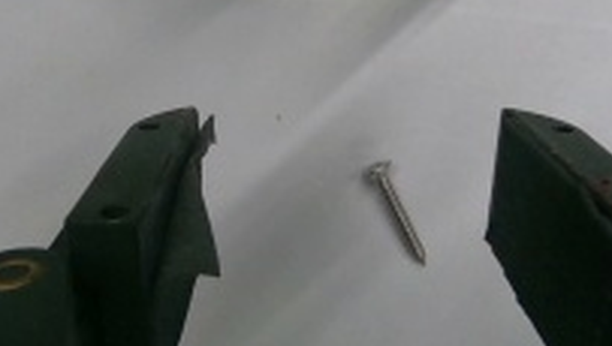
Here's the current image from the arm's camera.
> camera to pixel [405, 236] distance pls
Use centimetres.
14.4
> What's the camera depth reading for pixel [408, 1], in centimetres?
14.4
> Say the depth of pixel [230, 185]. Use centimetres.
14.2
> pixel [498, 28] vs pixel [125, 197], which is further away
pixel [498, 28]
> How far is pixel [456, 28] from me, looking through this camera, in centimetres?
14.4
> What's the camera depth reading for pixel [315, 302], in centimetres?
14.4
